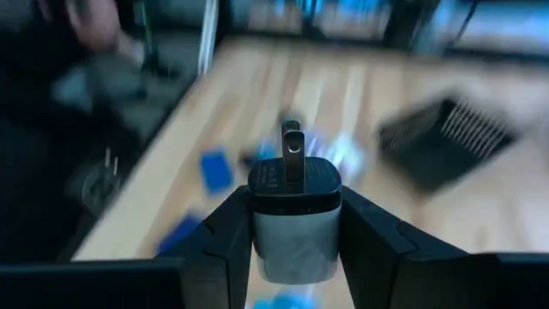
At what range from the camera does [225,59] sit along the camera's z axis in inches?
23.29

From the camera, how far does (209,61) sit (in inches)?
23.00

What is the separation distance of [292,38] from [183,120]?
304mm

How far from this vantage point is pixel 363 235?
76 mm

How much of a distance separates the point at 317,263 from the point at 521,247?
352 mm

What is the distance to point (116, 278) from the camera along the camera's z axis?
35mm

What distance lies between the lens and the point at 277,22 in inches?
25.80

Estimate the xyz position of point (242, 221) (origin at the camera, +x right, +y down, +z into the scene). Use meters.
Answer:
(-0.009, 0.018, 0.077)

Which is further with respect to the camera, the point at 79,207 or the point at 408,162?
the point at 408,162

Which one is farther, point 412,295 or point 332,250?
point 332,250

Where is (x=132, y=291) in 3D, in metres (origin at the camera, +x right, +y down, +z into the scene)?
(-0.018, 0.018, 0.036)

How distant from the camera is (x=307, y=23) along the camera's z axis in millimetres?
645

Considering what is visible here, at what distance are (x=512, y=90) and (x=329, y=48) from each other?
33.4 cm

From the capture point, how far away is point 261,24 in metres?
0.65

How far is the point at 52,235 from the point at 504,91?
2.379 feet

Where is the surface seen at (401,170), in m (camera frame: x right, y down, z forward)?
(0.172, 0.021, 0.389)

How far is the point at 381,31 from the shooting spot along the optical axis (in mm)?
605

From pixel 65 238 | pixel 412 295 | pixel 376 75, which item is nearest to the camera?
pixel 412 295

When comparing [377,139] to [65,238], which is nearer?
[65,238]

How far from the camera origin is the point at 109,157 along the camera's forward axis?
1.247 feet

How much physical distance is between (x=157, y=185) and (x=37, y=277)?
0.38 metres

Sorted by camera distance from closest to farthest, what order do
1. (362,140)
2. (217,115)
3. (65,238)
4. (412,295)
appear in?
(412,295) → (65,238) → (362,140) → (217,115)

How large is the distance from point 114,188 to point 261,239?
1.127 ft
